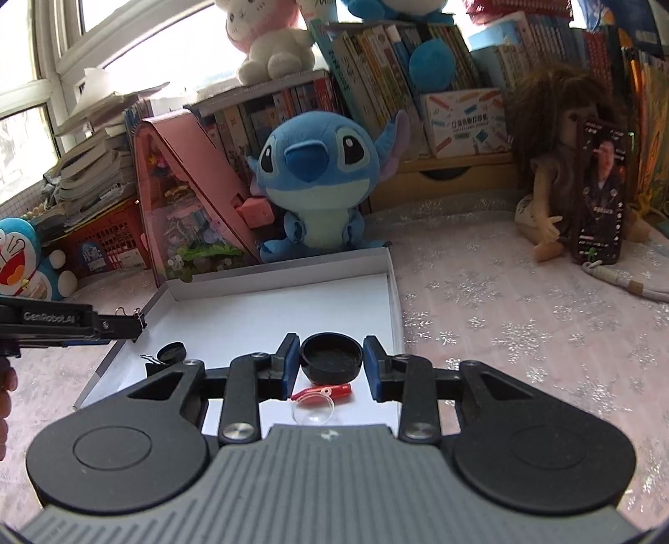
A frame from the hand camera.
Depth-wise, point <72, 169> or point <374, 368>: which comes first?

point <374, 368>

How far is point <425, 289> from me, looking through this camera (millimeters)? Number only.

312

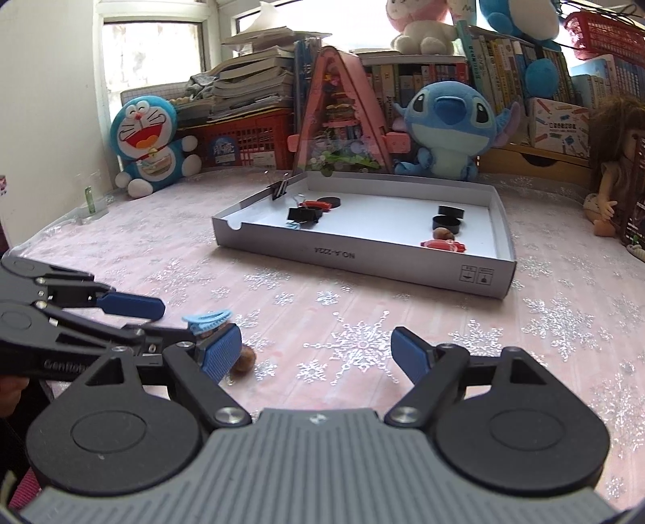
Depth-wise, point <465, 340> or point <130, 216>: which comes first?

point <465, 340>

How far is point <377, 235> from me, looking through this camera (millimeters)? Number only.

327

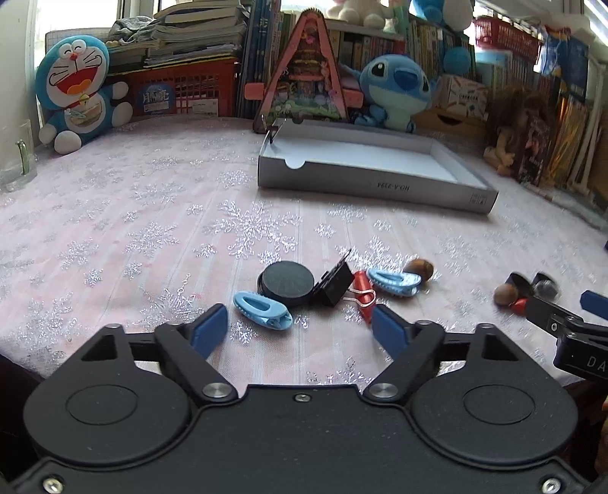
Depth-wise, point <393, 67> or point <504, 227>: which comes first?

point <504, 227>

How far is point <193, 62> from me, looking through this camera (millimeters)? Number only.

477

